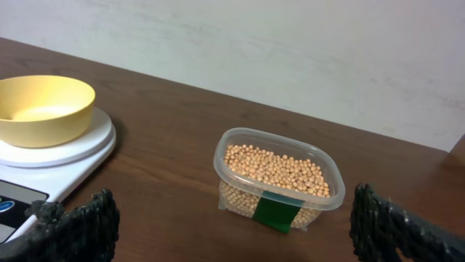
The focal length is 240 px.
Looking at the scale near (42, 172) and the bowl near (46, 101), the one closer to the robot's fingers is the scale.
